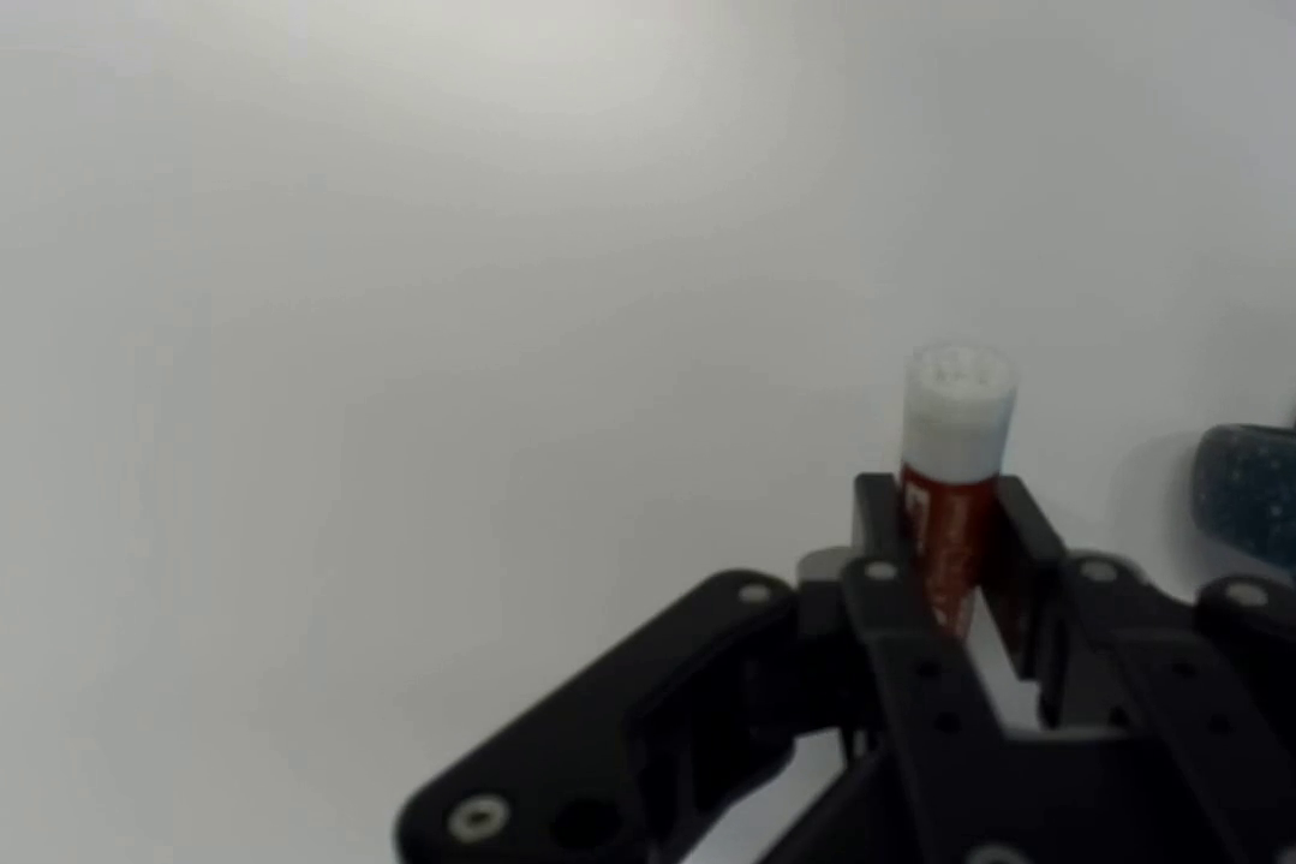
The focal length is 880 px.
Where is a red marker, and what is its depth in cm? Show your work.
Location: (957, 410)
Opposite edges: (902, 487), (994, 494)
Apparent size = √((994 - 902)² + (494 - 487)²) = 92 px
Actual size ≈ 1.7 cm
Depth = focal length · actual size / apparent size = 880 · 1.7 / 92 = 16.3 cm
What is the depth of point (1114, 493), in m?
0.218
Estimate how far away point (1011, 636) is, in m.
0.148
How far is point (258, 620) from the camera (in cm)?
20.3
